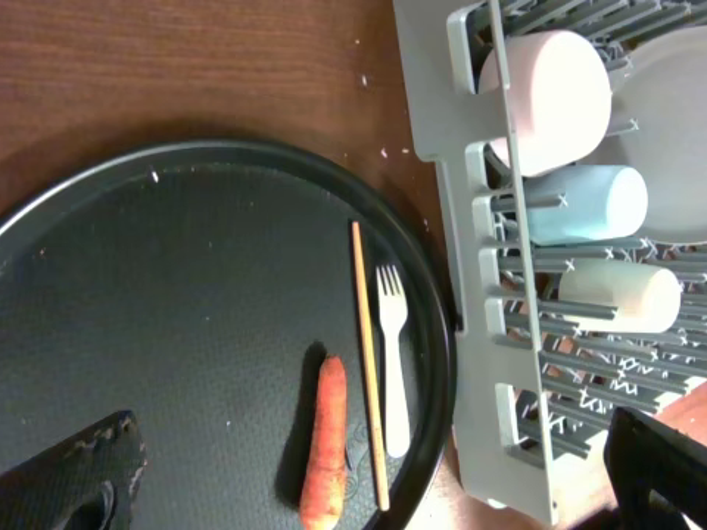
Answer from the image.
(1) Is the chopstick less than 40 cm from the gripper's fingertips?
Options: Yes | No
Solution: Yes
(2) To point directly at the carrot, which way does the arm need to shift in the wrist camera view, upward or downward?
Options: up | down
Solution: down
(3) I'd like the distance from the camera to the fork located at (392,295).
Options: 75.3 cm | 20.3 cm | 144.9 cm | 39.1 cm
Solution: 39.1 cm
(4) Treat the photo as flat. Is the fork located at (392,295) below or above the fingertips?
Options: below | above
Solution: above
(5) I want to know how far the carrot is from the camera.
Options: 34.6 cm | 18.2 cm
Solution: 34.6 cm
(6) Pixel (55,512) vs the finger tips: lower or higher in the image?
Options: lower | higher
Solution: lower
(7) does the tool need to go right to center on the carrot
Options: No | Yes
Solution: No
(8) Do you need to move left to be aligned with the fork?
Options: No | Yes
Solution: No
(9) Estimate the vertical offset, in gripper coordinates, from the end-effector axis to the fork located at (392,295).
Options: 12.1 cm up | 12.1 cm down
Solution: 12.1 cm down
